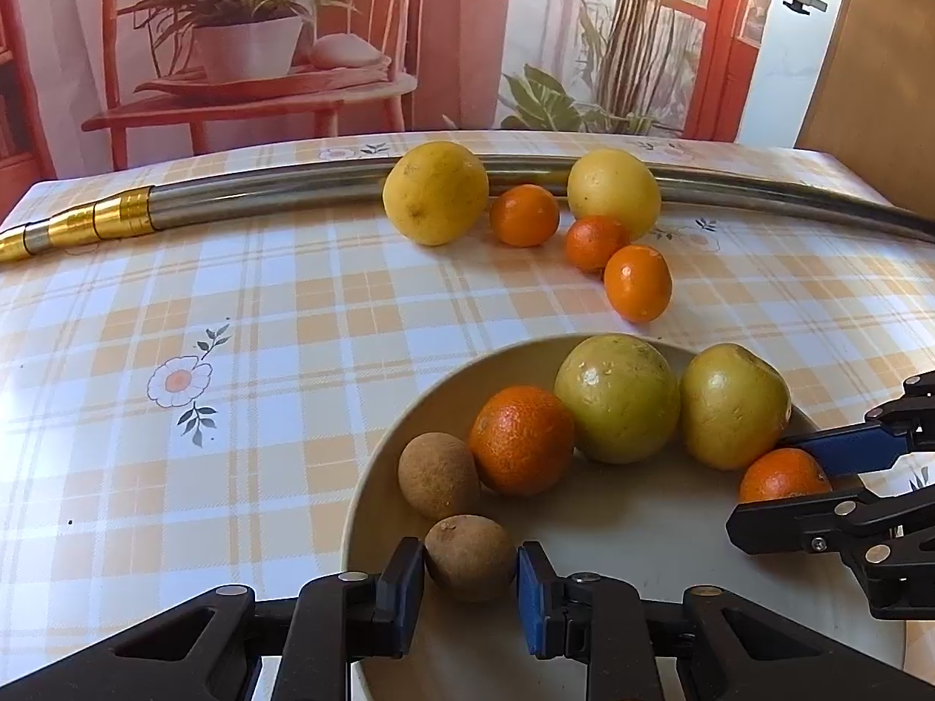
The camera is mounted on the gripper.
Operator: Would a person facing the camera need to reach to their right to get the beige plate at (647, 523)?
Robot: No.
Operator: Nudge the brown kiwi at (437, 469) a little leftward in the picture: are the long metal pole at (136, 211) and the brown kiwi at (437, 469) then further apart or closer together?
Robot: Closer together.
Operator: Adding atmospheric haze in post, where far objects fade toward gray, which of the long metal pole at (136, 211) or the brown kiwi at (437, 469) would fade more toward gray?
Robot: The long metal pole.
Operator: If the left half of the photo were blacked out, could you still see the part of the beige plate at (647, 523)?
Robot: Yes.
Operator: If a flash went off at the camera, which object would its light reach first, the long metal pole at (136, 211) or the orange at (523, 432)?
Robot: The orange.
